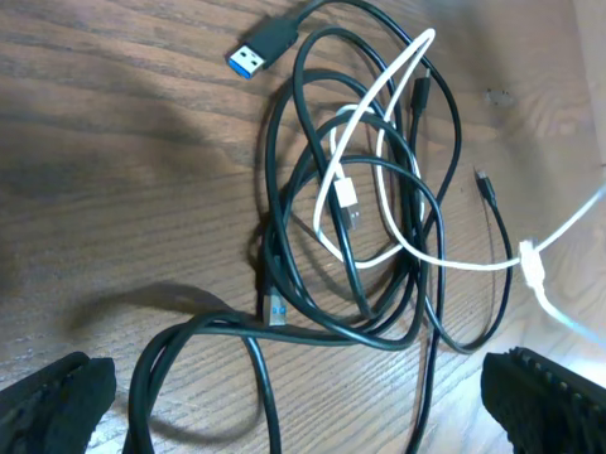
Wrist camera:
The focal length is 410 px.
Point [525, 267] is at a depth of 40 cm.
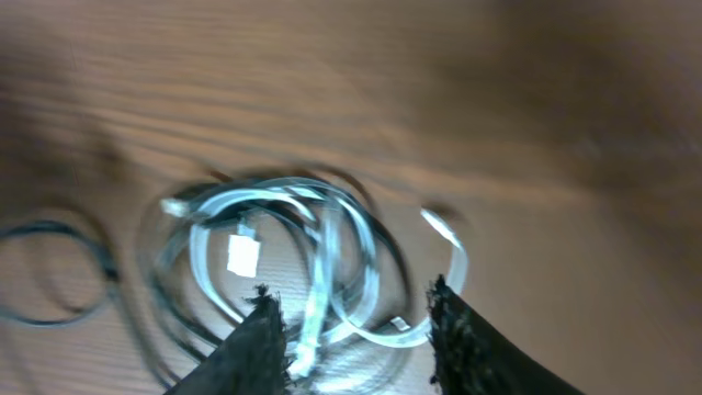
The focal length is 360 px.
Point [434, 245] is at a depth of 24 cm.
